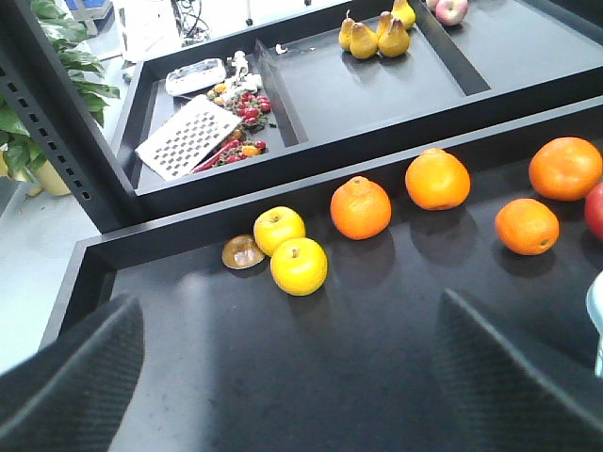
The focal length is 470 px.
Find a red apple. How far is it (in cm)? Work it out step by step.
Pixel: (594, 206)
Endpoints: (594, 187), (594, 234)
Apparent span = 234 - 187 = 47 px
True span ≈ 6.1 cm
Depth = focal length * true span / apparent span = 470 * 6.1 / 47 = 61.0 cm
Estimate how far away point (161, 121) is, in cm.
122.7
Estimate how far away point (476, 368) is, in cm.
9.7
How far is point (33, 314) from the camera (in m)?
1.746
